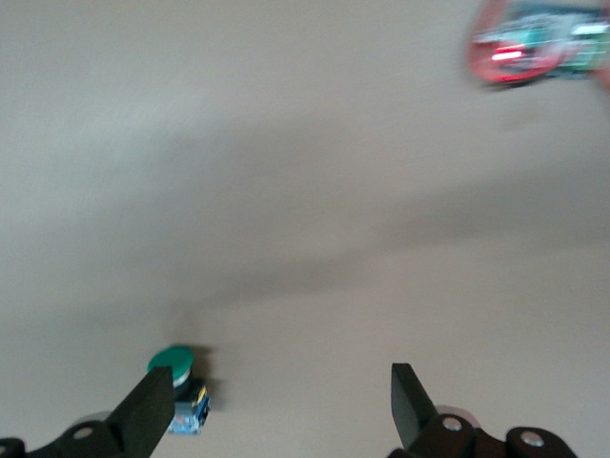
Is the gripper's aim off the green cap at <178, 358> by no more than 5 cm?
No
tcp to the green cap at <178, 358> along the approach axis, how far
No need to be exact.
6 in
